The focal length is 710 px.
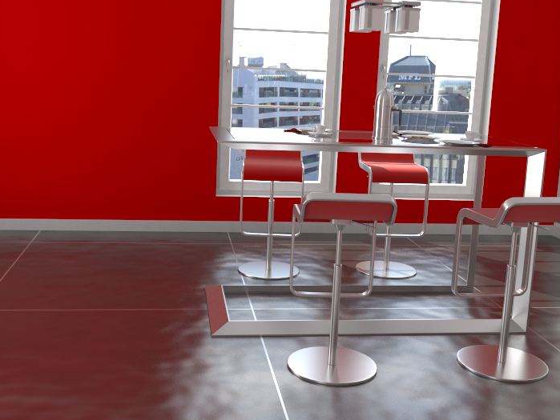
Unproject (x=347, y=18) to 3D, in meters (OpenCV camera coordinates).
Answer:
(0.54, -1.55, 5.69)

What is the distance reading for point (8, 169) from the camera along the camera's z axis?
18.2 feet

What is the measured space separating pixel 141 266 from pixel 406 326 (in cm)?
191

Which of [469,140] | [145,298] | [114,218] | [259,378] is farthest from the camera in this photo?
[114,218]

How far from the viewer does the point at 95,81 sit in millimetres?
5507

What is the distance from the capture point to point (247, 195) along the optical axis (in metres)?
5.92

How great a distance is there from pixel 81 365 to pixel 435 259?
9.71ft

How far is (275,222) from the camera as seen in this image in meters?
5.93

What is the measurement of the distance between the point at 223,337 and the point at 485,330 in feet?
4.62

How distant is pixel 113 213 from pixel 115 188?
206 millimetres

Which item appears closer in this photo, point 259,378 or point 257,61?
point 259,378

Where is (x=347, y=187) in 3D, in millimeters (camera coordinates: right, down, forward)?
(565, -190, 5978)

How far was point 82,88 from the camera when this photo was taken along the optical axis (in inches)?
217

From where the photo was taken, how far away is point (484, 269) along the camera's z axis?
512 centimetres

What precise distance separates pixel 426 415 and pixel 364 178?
3.28 m

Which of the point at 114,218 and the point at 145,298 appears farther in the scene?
the point at 114,218

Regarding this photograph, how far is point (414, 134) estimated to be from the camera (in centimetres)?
414

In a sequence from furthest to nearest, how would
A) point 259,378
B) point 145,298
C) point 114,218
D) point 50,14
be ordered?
point 114,218, point 50,14, point 145,298, point 259,378

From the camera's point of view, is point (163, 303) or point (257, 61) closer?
point (163, 303)

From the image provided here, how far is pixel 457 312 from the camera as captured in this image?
4.17 metres

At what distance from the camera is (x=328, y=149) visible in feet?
11.7

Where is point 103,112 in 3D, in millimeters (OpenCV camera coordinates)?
(-1391, -772, 5566)

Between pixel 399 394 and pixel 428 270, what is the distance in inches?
80.1
